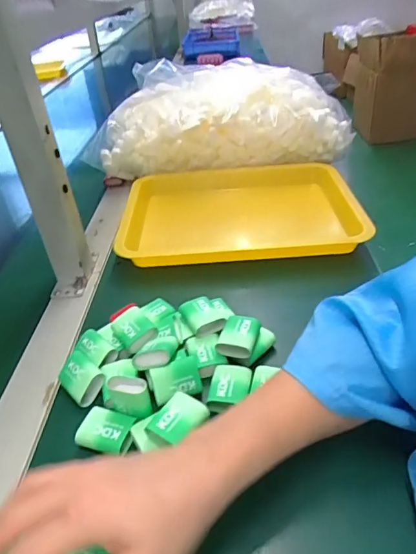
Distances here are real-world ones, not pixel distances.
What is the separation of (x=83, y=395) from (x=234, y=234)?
1.529 ft

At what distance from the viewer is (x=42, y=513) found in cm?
24.0

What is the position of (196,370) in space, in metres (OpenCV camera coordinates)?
(-0.010, 0.086, 0.398)

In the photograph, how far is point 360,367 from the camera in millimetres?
311

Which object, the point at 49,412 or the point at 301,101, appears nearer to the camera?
the point at 49,412

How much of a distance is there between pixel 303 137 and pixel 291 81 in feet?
0.324

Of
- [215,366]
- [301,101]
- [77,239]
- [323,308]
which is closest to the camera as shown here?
[323,308]

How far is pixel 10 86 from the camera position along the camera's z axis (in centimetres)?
40.8

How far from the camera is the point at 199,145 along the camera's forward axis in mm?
742

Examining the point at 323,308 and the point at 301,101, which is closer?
the point at 323,308

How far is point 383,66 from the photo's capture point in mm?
2359

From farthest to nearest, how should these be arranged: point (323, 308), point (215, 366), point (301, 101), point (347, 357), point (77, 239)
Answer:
point (301, 101) → point (77, 239) → point (215, 366) → point (323, 308) → point (347, 357)

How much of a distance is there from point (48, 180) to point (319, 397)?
0.363m

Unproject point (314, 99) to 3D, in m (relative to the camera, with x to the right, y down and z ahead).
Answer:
(0.177, -0.295, 0.728)

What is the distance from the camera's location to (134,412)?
0.370 metres

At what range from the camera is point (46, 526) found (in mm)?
234

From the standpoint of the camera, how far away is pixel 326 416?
12.10 inches

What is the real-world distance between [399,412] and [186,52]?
1733mm

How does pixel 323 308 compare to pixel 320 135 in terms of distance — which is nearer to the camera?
pixel 323 308

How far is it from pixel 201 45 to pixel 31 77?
4.888ft

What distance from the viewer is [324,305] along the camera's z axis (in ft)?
1.177

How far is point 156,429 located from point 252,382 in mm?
99

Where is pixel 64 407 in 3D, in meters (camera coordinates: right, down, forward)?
(-0.130, 0.118, 0.397)
